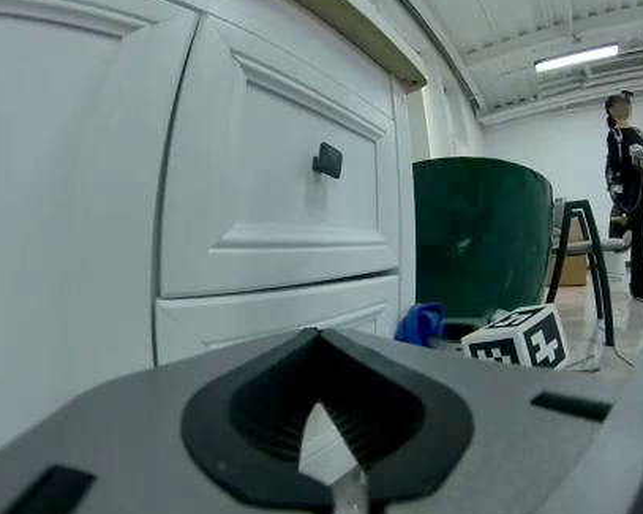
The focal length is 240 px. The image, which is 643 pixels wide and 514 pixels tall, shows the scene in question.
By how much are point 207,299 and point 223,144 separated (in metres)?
0.114

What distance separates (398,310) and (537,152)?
459.8 cm

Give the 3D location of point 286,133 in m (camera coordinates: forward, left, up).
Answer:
(0.200, 0.033, 0.114)

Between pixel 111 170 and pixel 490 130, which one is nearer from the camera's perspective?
pixel 111 170

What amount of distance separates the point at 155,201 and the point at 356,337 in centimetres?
14.1

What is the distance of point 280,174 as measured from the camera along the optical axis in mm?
201

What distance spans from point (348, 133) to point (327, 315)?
209 mm

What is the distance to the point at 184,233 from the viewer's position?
14.4cm

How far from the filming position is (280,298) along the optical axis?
7.85 inches

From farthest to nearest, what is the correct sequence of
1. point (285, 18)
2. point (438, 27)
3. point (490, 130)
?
point (490, 130) > point (438, 27) > point (285, 18)

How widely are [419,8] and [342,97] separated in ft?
9.347

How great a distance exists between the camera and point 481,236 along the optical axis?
53.2cm

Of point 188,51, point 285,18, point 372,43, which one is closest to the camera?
point 188,51

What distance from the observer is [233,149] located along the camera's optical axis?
16.4 centimetres

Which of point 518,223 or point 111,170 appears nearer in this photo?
point 111,170

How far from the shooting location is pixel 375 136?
0.294 meters

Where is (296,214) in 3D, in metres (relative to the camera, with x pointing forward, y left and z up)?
(0.216, 0.023, 0.039)

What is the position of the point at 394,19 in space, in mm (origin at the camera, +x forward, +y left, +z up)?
(1616, -746, 2330)

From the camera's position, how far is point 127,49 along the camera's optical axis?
0.097 meters

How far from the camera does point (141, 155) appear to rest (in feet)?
0.394

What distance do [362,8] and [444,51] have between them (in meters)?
3.436

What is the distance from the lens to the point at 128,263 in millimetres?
123

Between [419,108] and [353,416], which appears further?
[419,108]
